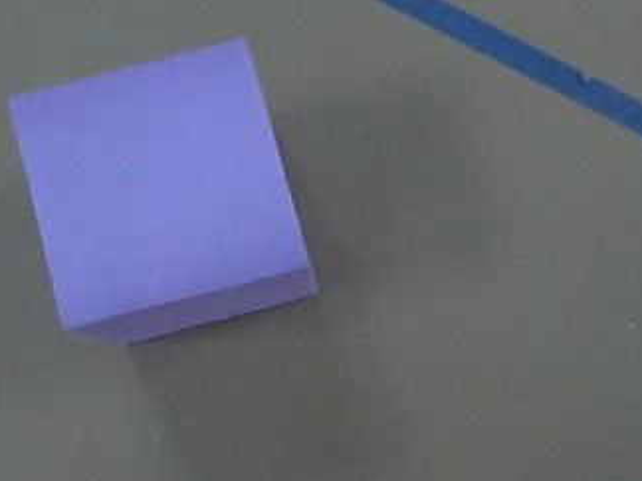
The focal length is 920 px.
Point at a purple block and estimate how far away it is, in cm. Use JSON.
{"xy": [165, 210], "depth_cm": 22.0}
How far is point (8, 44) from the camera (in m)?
0.291
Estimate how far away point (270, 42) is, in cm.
29.1
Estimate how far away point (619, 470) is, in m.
0.270
